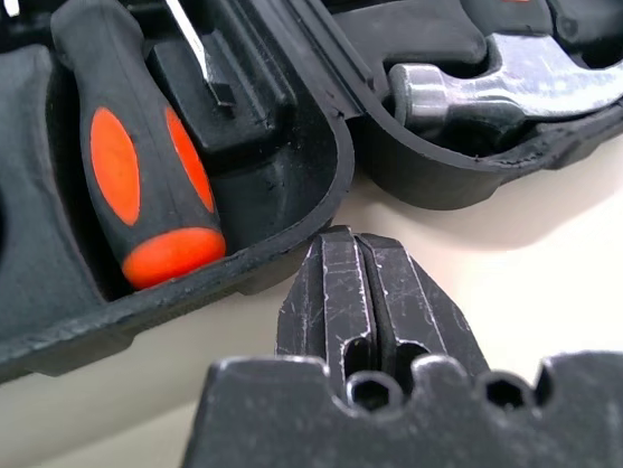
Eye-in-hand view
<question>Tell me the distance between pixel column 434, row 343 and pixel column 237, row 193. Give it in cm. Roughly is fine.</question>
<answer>9 cm</answer>
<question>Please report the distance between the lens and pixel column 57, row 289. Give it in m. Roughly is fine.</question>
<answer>0.10 m</answer>
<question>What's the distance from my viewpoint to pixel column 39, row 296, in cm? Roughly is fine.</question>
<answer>10 cm</answer>
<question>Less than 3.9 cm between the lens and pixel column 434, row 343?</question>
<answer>no</answer>
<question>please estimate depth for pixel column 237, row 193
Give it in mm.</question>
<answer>141 mm</answer>
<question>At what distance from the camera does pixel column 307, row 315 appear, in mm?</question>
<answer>68 mm</answer>
